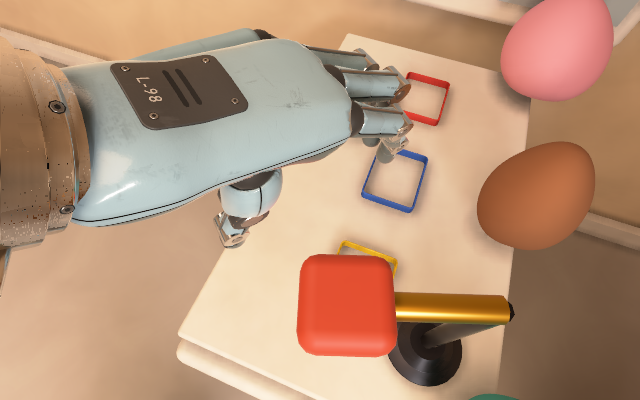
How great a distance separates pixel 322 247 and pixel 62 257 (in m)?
1.370

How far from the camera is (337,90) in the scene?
15.7 cm

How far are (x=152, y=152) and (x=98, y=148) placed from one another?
0.015m

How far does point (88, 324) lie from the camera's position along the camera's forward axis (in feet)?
4.280

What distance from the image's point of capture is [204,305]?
586mm

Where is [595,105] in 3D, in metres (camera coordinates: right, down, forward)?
(0.893, -0.306, 1.088)

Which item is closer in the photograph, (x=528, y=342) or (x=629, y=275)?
(x=528, y=342)

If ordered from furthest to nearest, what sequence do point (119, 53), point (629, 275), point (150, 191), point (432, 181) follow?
point (119, 53) > point (629, 275) > point (432, 181) > point (150, 191)

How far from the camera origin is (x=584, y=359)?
1.272 meters

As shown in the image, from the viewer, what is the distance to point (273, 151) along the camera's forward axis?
0.449 feet

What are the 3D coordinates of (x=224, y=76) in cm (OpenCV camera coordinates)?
(-3.8, -5.0, 13.5)

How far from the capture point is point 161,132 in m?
0.113

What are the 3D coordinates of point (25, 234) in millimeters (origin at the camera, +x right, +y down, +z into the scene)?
(-84, 10, 95)

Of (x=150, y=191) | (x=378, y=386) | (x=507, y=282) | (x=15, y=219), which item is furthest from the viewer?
(x=507, y=282)

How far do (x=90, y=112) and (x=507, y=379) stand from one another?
1526 millimetres

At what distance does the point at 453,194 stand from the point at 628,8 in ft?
2.003

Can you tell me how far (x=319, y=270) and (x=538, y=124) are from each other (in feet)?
4.131

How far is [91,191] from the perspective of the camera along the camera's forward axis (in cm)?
10.6

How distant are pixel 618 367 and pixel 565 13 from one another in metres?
1.324

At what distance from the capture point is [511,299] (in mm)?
1378

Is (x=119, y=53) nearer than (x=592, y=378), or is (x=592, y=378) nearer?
(x=592, y=378)

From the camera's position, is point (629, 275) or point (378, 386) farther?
point (629, 275)

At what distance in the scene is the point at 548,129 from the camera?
122.3 cm
